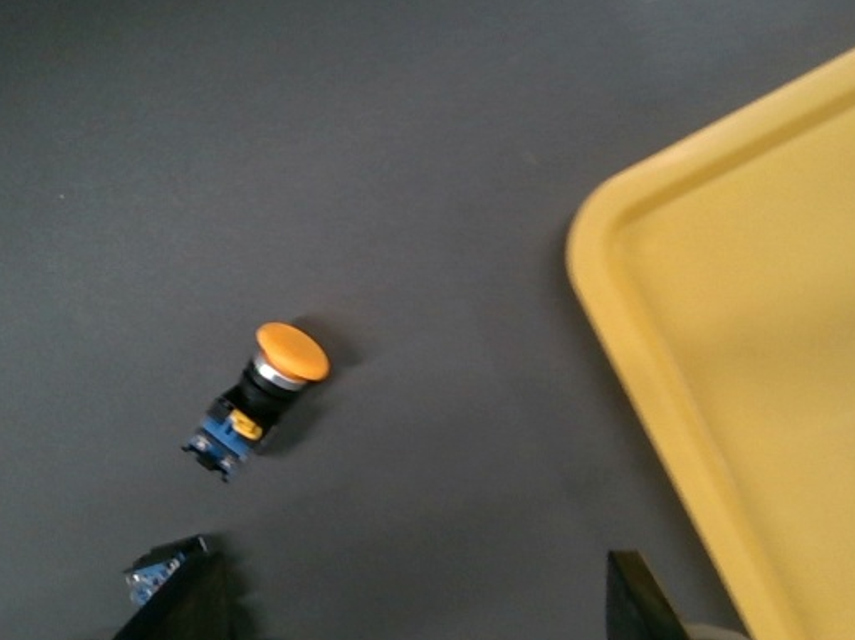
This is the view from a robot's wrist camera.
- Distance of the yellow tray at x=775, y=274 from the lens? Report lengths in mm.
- roughly 305 mm
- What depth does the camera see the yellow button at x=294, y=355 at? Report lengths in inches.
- roughly 12 in
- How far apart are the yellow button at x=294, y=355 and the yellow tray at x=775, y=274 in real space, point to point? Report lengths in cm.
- roughly 23 cm
